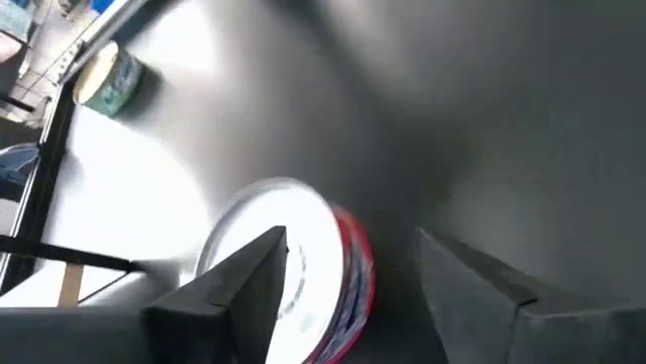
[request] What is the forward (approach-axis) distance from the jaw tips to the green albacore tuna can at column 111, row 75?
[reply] 298 mm
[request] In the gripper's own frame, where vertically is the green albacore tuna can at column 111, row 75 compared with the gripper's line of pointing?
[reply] 47 mm up
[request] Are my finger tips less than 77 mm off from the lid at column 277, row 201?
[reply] yep
